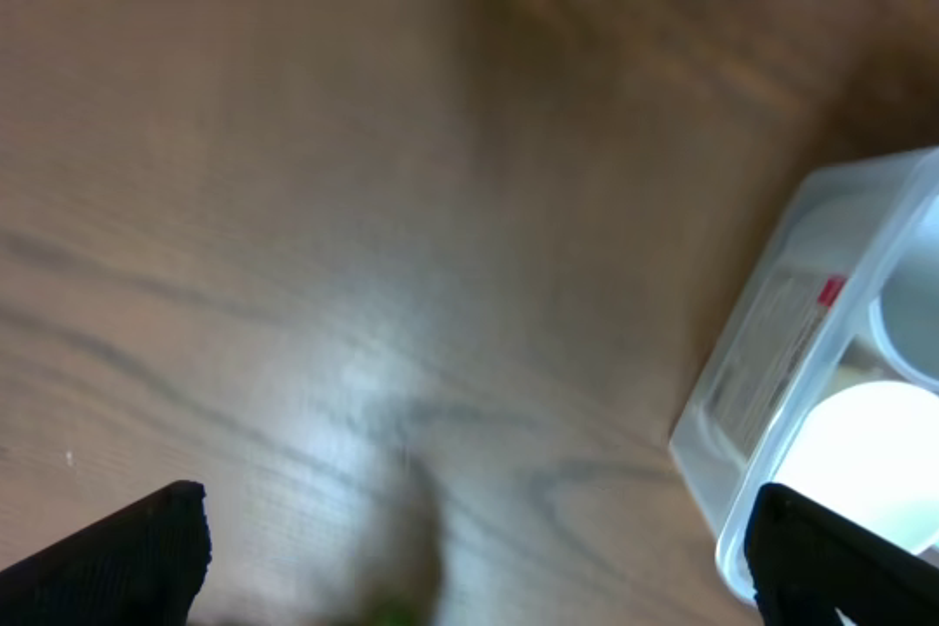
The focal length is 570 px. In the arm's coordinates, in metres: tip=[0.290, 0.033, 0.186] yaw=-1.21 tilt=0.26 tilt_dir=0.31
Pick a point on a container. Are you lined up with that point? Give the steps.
Container: pixel (800, 331)
Going straight down, the gripper lands at: (463, 306)
Error right in the image ≈ 0.127 m
Error up in the image ≈ 0.005 m (as if seen from straight overhead; perspective puts the point's pixel below the landing spot)
Image right, in the arm's axes = (cos(yaw), sin(yaw)) = (cos(-1.21), sin(-1.21)) = (0.353, -0.936)
Image up, in the arm's axes = (-sin(yaw), cos(yaw)) = (0.936, 0.353)
Move = error right · image right + error up · image up = 0.127 · (0.353, -0.936) + 0.005 · (0.936, 0.353) = (0.050, -0.117) m
Goal = tip + move = (0.290, 0.033) + (0.050, -0.117) = (0.340, -0.084) m
Distance to move = √(0.050² + (-0.117)²) = 0.127 m
Lined up (within 0.02 m)? 0.127 ≥ 0.02, so no
